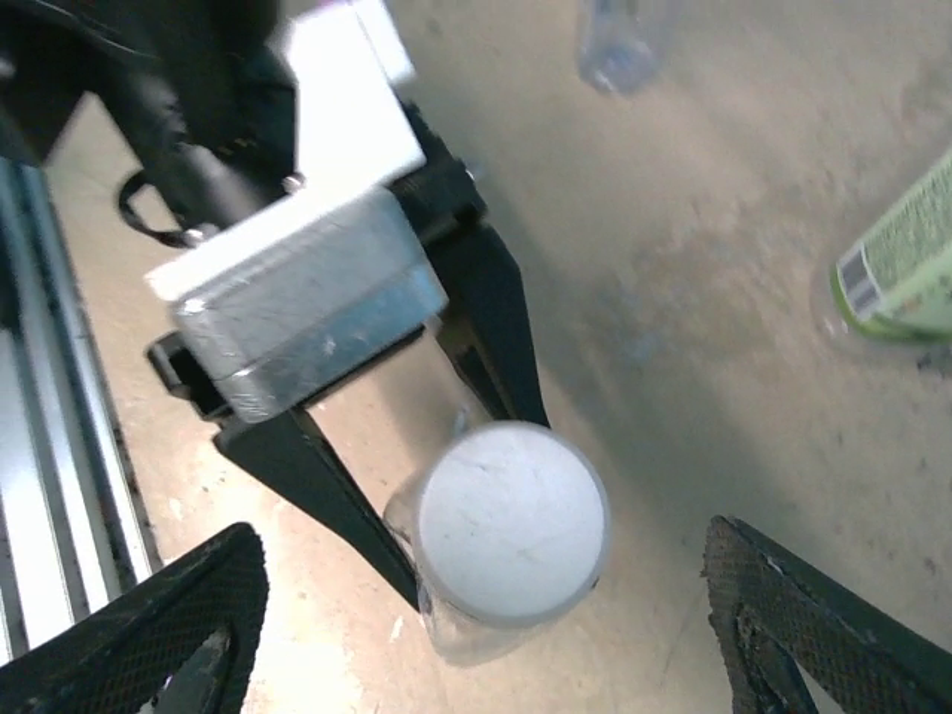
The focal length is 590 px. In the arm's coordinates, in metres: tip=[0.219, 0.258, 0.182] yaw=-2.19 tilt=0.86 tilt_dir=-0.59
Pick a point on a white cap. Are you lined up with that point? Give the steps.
White cap: pixel (510, 539)
Spot straight below the gripper: (489, 556)
Gap right in the picture ≈ 0.004 m
Gap up in the picture ≈ 0.003 m
Picture right, in the arm's axes = (cos(yaw), sin(yaw)) = (cos(-2.19), sin(-2.19)) = (-0.580, -0.814)
Picture up, in the arm's axes = (-sin(yaw), cos(yaw)) = (0.814, -0.580)
Move = gap right · picture right + gap up · picture up = 0.004 · (-0.580, -0.814) + 0.003 · (0.814, -0.580) = (0.000, -0.005) m
New position = tip + move = (0.219, 0.258) + (0.000, -0.005) = (0.219, 0.253) m
Distance to move = √(0.000² + (-0.005)²) = 0.005 m
Lined up (within 0.02 m)? 0.005 < 0.02, so yes
